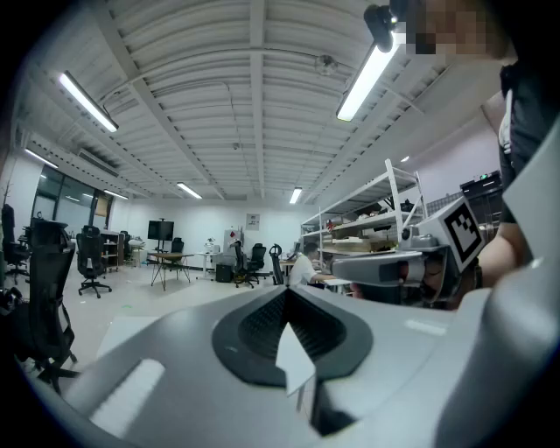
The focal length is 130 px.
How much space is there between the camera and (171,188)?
3.482 metres

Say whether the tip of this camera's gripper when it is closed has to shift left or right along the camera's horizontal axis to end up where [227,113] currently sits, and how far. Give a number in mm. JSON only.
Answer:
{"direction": "left", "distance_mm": 757}

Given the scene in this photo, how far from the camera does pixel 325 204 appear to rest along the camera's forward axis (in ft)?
13.720

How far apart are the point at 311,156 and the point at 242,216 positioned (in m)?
2.891

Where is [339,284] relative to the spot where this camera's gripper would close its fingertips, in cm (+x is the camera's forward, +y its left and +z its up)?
(105.9, -56.6, -58.8)

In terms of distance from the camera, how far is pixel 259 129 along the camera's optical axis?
1.637m

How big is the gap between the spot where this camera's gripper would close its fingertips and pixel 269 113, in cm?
209.3

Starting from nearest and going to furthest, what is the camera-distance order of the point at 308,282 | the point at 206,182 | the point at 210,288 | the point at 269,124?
the point at 308,282 → the point at 269,124 → the point at 210,288 → the point at 206,182

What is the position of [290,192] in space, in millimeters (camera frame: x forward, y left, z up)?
(4238, -273, 909)

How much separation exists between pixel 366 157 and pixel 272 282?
11.775 feet

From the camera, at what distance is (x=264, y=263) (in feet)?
13.076

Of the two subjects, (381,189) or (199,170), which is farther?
(199,170)

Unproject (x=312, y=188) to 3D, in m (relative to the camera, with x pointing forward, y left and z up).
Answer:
(3.730, -0.903, 0.913)

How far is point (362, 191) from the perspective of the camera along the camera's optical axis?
1534 mm

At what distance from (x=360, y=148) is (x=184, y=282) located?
4768mm

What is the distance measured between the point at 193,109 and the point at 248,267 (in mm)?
3292

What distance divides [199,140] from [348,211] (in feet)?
10.382

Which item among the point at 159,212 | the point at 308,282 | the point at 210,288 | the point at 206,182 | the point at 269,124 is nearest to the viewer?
the point at 308,282

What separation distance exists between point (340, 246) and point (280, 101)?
2.205 metres

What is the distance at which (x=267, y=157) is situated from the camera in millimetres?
2526

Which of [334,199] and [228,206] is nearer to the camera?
[334,199]

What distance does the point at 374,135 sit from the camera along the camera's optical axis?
1722mm

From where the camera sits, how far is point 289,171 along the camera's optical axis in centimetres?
307.5

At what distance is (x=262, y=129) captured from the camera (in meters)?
1.812

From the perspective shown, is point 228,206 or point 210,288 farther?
point 228,206

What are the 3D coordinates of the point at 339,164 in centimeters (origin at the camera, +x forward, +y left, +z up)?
(241.4, -114.5, 110.0)

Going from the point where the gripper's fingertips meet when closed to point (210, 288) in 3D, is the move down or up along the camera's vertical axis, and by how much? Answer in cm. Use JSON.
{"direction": "down", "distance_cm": 145.6}
